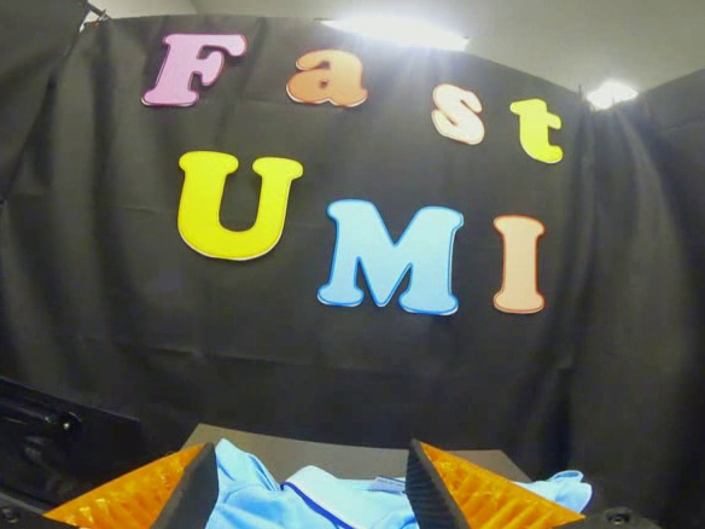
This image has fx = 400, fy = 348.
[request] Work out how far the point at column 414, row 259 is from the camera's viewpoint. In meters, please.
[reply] 1.019 m
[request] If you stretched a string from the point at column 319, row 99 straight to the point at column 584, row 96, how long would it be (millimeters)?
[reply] 1021 mm
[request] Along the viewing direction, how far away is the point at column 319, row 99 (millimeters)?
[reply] 1049 mm
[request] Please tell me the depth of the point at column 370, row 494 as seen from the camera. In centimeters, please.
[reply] 25.8 cm
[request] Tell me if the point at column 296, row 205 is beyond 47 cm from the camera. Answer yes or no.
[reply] yes
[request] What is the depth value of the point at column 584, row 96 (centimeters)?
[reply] 119.9 cm
